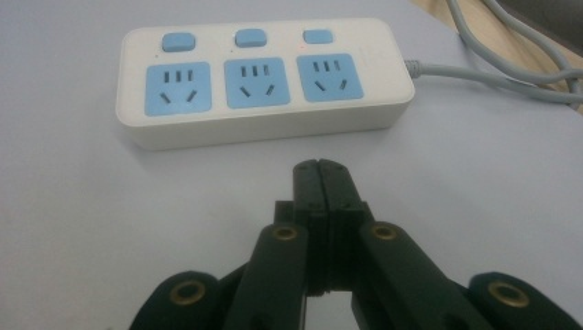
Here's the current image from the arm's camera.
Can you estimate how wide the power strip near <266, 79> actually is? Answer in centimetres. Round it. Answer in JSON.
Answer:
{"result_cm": 7}
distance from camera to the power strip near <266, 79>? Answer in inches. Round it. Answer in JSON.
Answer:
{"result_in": 7}
